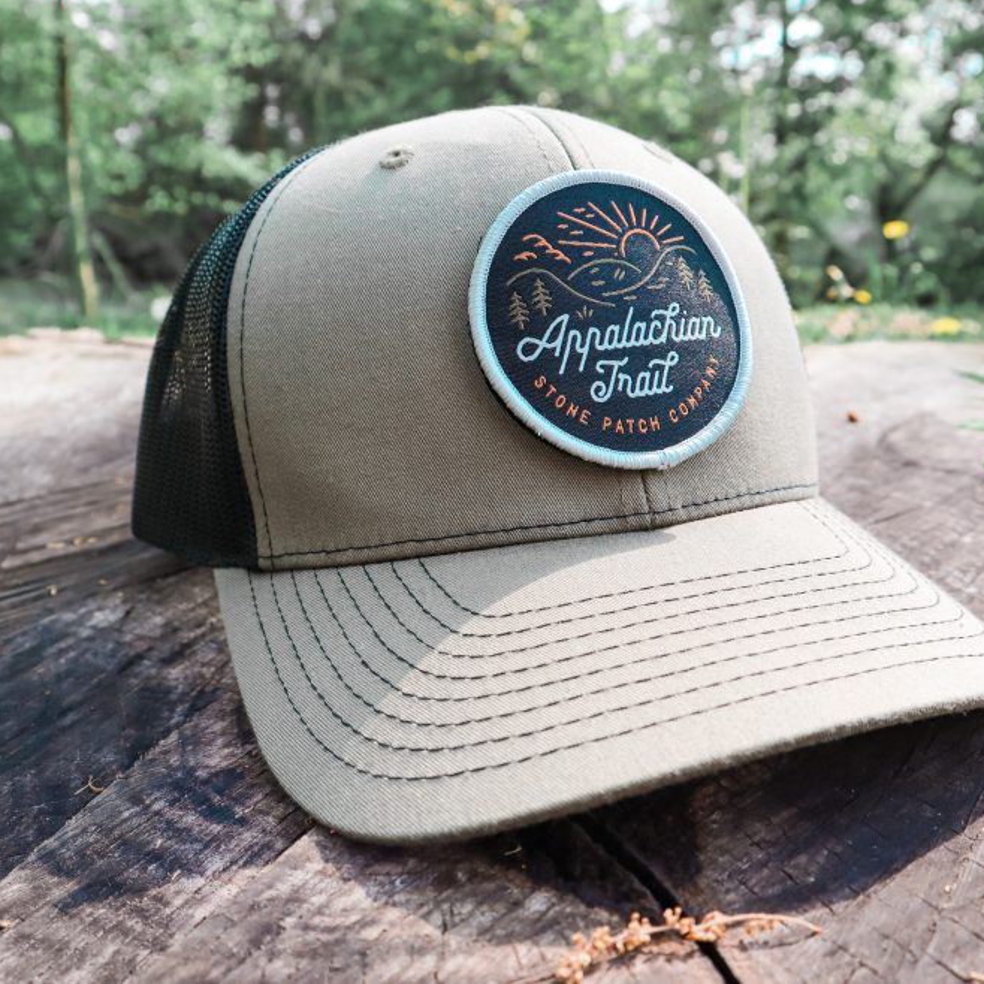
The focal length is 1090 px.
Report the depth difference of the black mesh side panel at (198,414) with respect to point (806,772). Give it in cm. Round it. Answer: 7
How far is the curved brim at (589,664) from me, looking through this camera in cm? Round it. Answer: 23
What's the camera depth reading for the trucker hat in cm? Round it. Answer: 27
